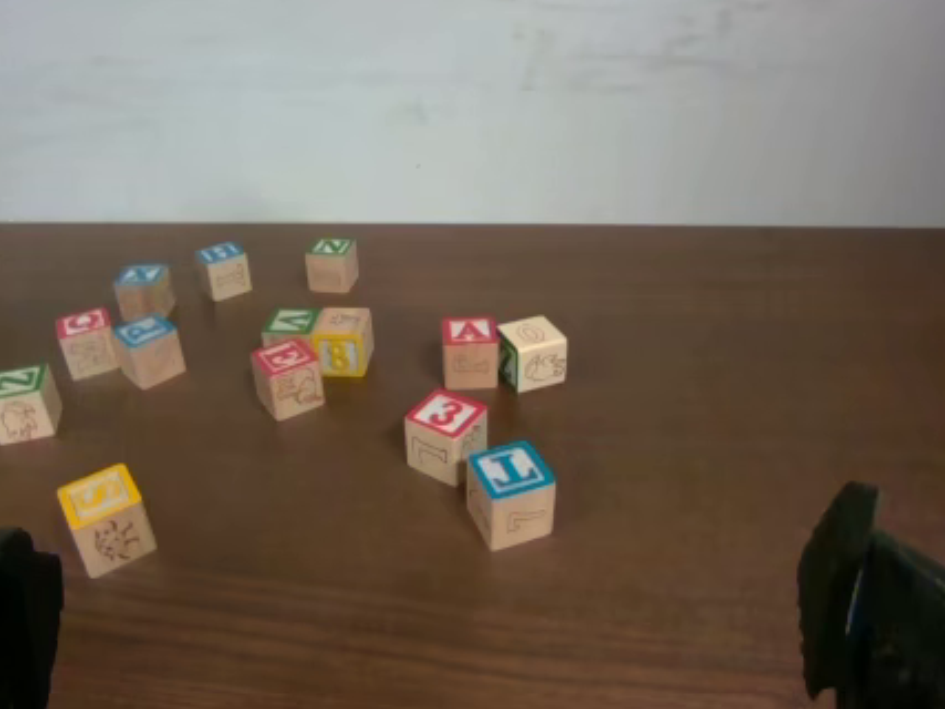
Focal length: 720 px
right or left: to end up in the horizontal centre of the frame, which way does the plain wooden cube at column 105, row 512 move?
right
Can you tell if your hand is to the right of the yellow-faced cube at column 341, row 337?
yes
Looking at this image, if the gripper moves 0.3 meters forward, will the fingertips travel beyond the plain wooden cube at column 105, row 512?
yes
